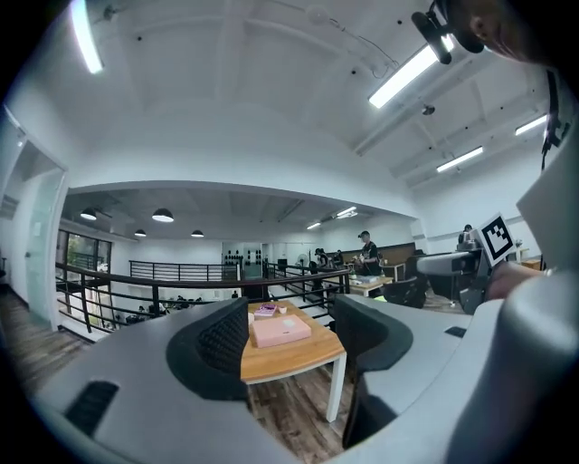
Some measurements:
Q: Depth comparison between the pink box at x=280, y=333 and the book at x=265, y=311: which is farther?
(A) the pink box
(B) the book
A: B
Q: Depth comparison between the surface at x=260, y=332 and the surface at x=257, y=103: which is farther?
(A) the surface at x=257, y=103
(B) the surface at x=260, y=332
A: A
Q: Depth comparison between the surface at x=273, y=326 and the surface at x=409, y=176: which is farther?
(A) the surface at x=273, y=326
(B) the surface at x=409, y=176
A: B
